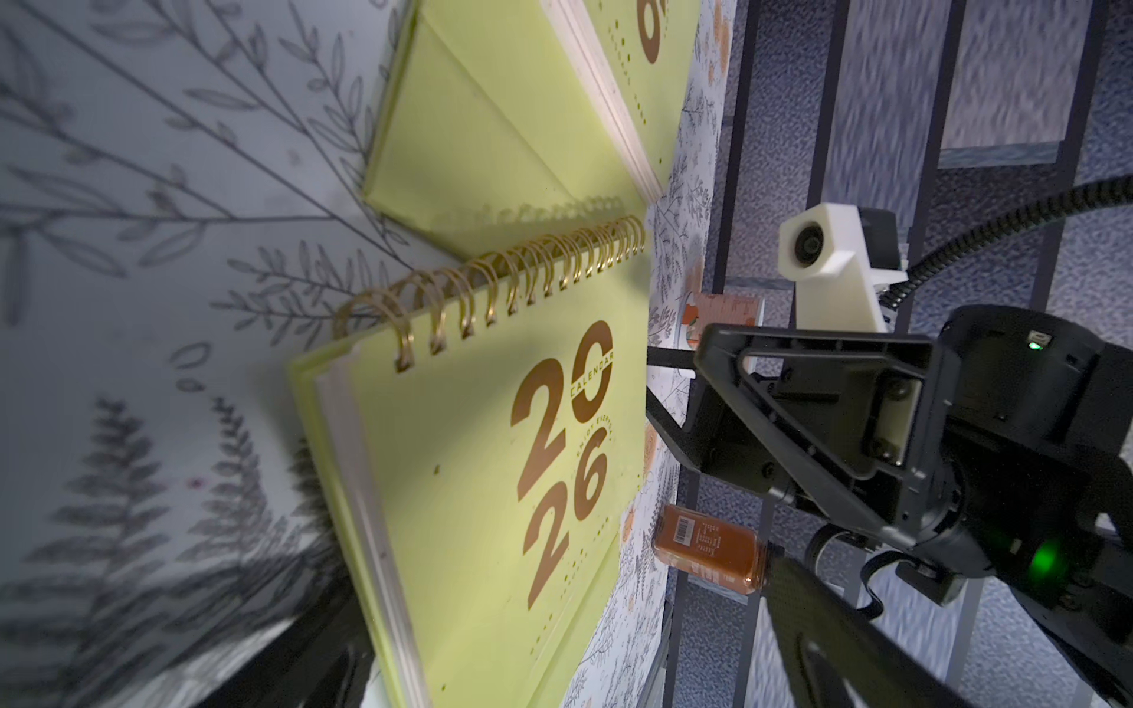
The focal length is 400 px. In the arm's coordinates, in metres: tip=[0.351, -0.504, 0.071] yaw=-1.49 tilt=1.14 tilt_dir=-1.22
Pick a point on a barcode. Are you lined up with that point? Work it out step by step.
Barcode: at (686, 522)
Spot straight below the gripper: (483, 543)
Error right in the picture: about 0.261 m
Error up in the picture: about -0.154 m (measured parallel to the ground, though from here the point appears above the landing spot)
Picture right, in the arm's axes = (cos(yaw), sin(yaw)) = (cos(-1.49), sin(-1.49)) = (0.081, -0.997)
Picture up, in the arm's axes = (-sin(yaw), cos(yaw)) = (0.997, 0.081)
Move = error right * picture right + error up * picture up = 0.261 * (0.081, -0.997) + (-0.154) * (0.997, 0.081) = (-0.132, -0.273) m
Target = tip + move = (0.351, -0.504) + (-0.132, -0.273) = (0.219, -0.777) m
Length of the move = sqrt((-0.132)^2 + (-0.273)^2) = 0.303 m
Lined up (within 0.02 m)? 0.303 >= 0.02, so no
